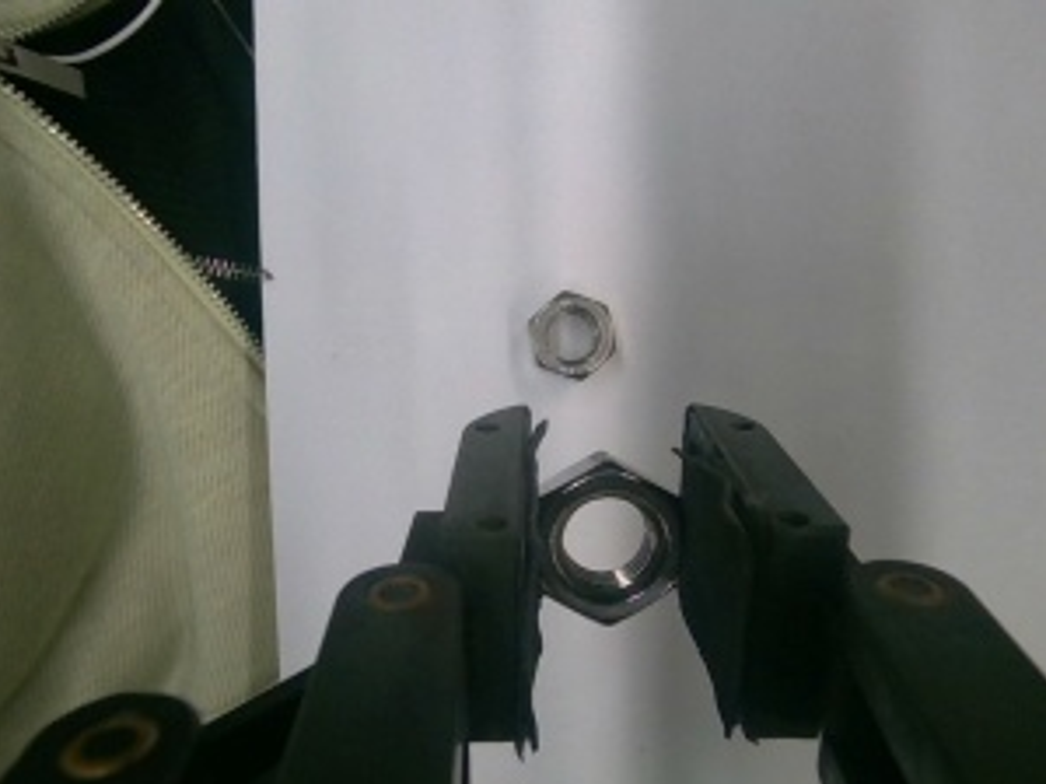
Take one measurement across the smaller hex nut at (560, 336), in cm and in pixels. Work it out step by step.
Real size ≈ 2.2 cm
Opposite edges: (529, 336), (613, 336)
Apparent size = 613 - 529 = 84 px
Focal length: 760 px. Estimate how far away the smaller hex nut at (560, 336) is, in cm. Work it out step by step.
Depth = focal length * real size / apparent size = 760 * 2.2 / 84 = 19.9 cm
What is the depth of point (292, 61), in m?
0.200
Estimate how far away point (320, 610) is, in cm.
20.6
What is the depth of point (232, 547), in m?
0.236
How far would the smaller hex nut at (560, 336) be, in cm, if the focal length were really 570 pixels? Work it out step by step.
Depth = focal length * real size / apparent size = 570 * 2.2 / 84 = 14.9 cm
